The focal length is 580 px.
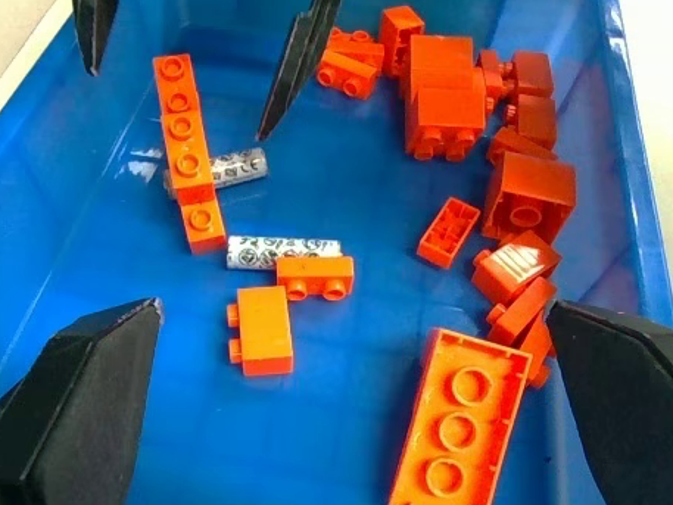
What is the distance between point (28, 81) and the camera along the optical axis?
210 millimetres

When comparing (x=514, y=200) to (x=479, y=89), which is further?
(x=479, y=89)

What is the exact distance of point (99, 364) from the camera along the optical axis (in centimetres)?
7.3

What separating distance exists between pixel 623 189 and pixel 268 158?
148 mm

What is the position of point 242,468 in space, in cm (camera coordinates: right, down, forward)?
(-3.1, 7.2, 18.6)

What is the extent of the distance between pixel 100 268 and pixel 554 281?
0.592 feet

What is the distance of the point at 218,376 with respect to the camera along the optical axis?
8.09 inches

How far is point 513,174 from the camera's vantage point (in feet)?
0.79

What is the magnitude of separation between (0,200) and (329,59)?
0.17 m

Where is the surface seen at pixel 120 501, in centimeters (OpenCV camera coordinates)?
(-3.0, 3.5, 7.7)

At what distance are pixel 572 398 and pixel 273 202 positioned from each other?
0.18 metres

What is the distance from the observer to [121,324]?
8.3 centimetres

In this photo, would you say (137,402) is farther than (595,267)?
No

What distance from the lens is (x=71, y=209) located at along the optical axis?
0.777 ft

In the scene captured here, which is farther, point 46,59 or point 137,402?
point 46,59

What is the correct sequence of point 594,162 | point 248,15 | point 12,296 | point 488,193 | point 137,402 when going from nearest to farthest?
point 137,402, point 12,296, point 594,162, point 488,193, point 248,15

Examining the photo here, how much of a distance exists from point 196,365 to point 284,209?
3.21 inches

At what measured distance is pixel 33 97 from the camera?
207 mm

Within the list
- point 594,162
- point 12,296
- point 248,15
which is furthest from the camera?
point 248,15

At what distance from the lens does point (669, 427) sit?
7.0cm

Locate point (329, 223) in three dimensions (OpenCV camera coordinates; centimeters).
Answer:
(-0.3, -1.2, 25.2)

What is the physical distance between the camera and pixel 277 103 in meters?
0.23

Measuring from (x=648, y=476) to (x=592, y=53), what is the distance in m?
0.24
